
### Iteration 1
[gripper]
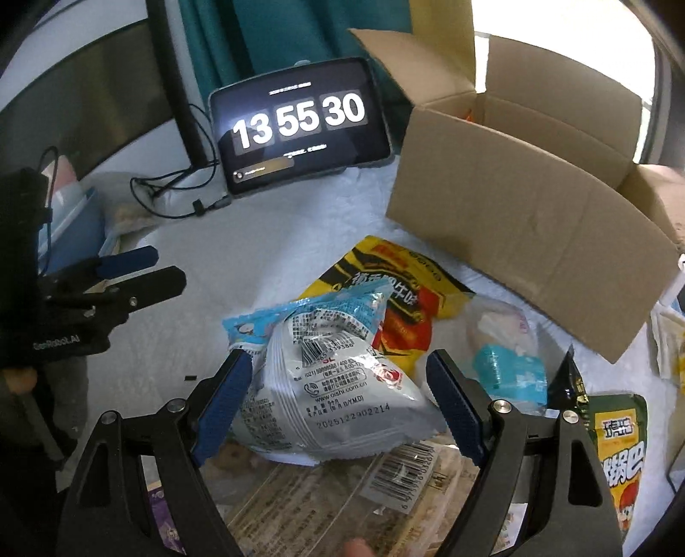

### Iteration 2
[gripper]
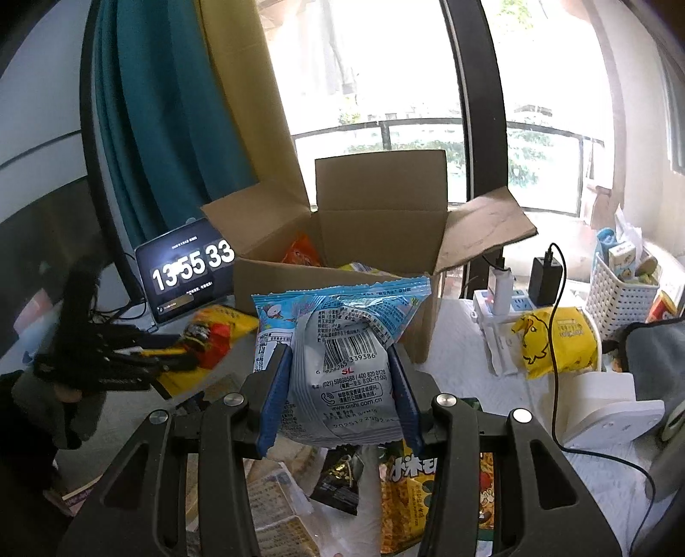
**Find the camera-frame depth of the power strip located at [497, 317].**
12.7 in

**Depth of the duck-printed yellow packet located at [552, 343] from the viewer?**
8.0 in

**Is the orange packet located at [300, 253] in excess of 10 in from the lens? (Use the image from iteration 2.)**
yes

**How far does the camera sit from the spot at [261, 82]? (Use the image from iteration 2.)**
13.9 in

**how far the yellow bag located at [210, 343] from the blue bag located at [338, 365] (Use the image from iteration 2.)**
8.3 in

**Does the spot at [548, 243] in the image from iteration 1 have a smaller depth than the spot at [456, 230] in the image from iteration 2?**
yes

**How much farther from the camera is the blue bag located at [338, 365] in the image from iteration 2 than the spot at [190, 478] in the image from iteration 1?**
2.4 in

